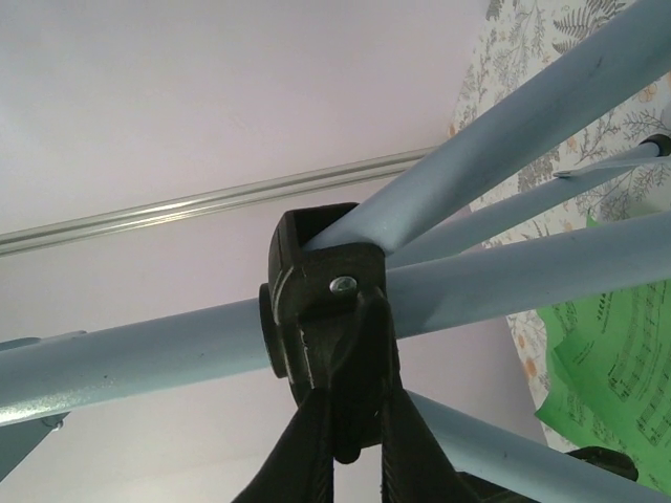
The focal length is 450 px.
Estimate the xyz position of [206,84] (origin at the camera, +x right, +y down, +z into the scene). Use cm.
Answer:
(-16.4, -21.3, 58.0)

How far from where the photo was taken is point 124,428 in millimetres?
720

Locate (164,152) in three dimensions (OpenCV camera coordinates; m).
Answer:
(-0.258, -0.150, 0.691)

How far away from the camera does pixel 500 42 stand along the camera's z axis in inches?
21.19

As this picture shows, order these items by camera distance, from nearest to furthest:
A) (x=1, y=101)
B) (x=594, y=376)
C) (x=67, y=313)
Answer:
(x=594, y=376), (x=1, y=101), (x=67, y=313)

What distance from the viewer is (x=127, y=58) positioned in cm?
51.7

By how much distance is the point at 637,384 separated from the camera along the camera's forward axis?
1.327 feet

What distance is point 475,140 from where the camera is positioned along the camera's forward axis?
9.0cm

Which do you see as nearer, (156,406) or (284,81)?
(284,81)

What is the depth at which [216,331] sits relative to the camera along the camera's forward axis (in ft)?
0.368

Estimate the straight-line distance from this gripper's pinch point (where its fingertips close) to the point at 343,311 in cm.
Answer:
2.2

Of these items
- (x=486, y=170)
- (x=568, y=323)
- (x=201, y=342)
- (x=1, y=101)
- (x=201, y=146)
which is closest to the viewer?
(x=486, y=170)

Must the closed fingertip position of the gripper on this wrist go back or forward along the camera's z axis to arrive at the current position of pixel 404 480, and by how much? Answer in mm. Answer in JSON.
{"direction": "back", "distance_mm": 36}

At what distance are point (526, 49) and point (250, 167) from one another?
18.52 inches

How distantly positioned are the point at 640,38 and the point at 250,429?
733 mm

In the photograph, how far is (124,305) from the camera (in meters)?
0.789

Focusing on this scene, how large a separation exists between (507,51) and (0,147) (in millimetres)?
658

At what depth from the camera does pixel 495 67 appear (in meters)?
0.564

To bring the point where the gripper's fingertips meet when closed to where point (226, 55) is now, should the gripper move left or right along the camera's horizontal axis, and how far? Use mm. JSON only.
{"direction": "left", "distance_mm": 135}

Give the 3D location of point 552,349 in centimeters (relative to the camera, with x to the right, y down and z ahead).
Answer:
(26.7, 12.1, 54.2)

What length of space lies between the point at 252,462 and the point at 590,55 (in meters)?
0.733

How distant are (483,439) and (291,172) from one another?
29.48 inches

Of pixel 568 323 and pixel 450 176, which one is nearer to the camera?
pixel 450 176

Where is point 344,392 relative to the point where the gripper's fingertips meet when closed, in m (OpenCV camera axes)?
(-0.004, -0.006, -0.003)

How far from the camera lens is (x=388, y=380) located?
0.092 meters

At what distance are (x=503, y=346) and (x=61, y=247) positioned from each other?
31.41 inches

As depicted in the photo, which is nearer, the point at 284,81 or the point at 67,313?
the point at 284,81
